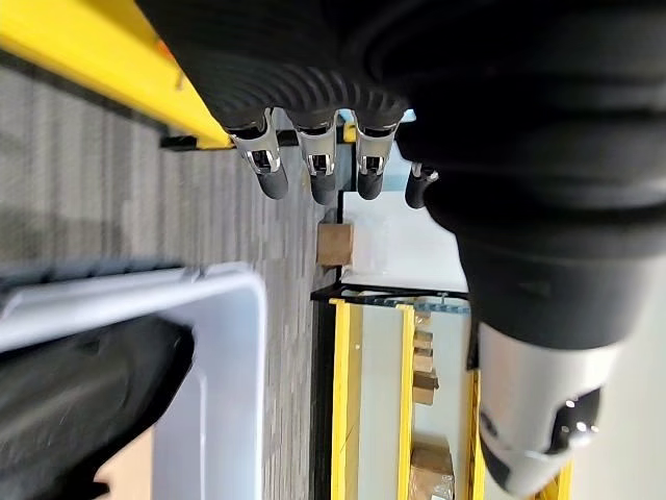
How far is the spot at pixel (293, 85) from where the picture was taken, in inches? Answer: 3.0 inches
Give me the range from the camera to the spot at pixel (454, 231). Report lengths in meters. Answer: 0.067 meters
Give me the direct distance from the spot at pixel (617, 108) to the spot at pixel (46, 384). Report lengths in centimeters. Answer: 34.6 centimeters
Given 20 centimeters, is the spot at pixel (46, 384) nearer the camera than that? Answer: no
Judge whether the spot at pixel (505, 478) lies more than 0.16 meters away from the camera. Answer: no
